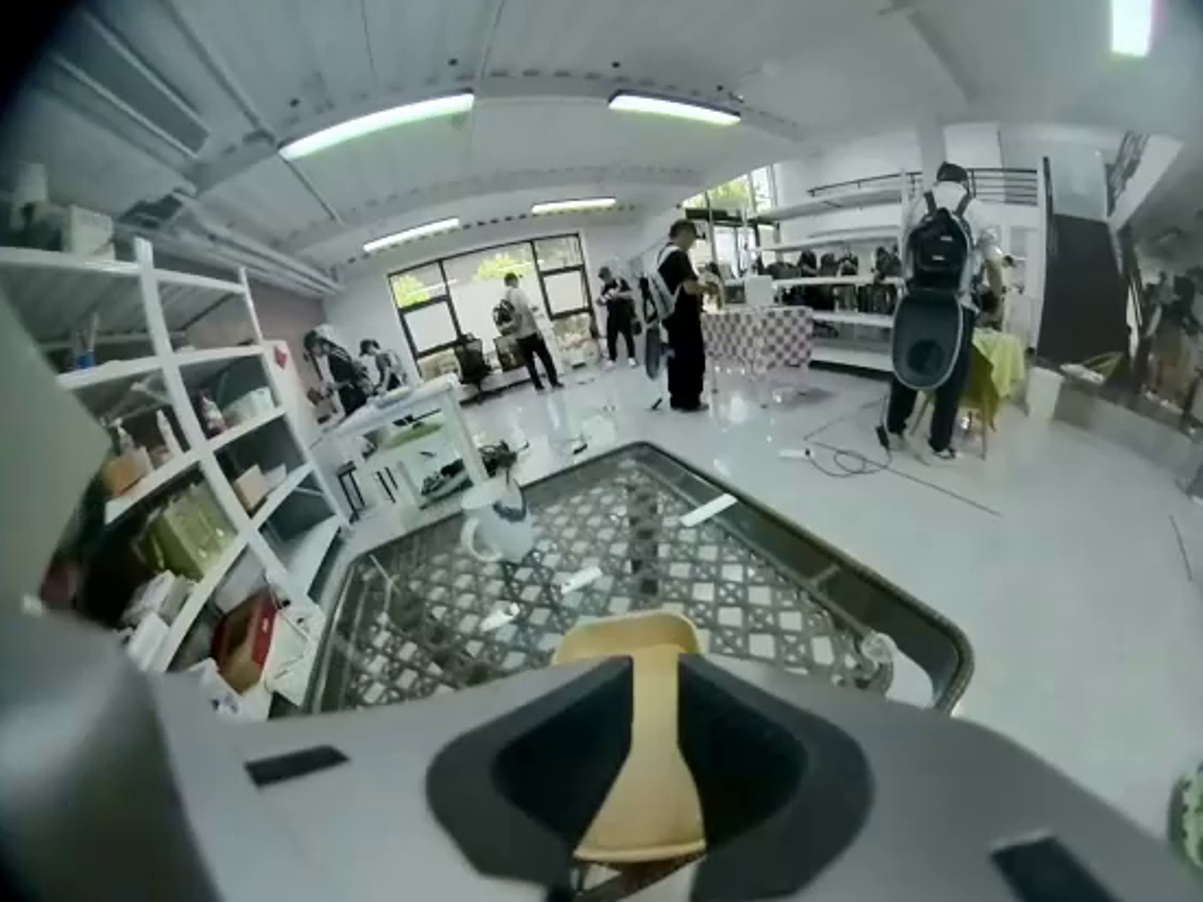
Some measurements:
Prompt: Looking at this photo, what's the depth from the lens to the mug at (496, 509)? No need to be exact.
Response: 0.36 metres

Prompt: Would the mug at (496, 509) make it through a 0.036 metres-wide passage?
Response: no

